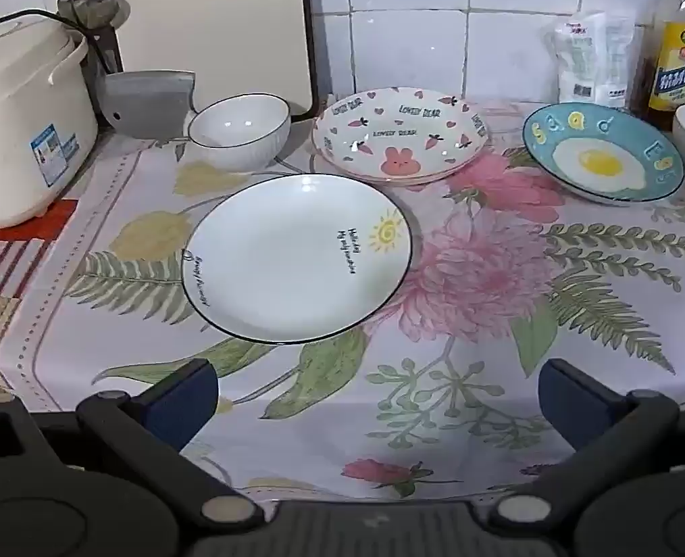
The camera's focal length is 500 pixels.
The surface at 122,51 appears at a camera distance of 59 cm.
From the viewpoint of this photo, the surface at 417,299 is 42 cm away.
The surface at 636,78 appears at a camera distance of 58 cm.
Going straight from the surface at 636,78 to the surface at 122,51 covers 71 cm.
